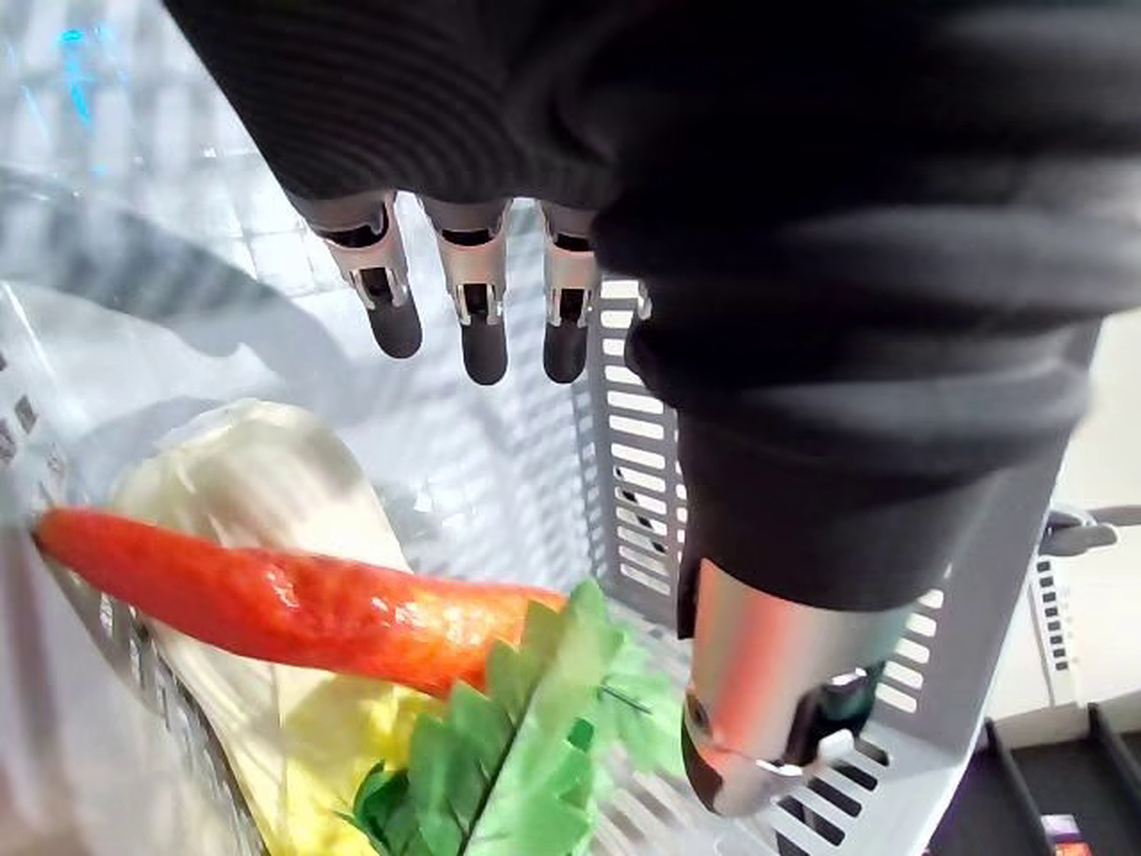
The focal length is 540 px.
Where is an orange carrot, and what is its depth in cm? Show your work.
Position in the image: (305, 598)
Edge pixels: (280, 663), (300, 553)
Size in the image = √((300 − 280)² + (663 − 553)²) = 112 px
Actual size ≈ 2.9 cm
Depth = focal length × actual size ÷ size in the image = 540 × 2.9 ÷ 112 = 14.0 cm
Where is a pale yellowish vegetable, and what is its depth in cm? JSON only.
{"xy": [270, 491], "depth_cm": 18.0}
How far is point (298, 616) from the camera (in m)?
0.144
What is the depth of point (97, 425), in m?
0.189
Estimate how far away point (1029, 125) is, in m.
0.042
